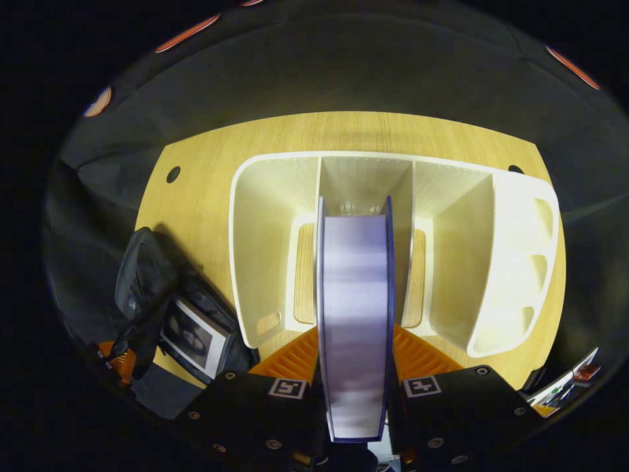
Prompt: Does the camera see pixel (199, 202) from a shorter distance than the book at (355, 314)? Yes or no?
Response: no

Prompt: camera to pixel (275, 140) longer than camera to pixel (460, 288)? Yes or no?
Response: yes

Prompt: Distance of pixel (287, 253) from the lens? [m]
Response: about 0.337m

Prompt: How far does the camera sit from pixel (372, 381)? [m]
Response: about 0.087m

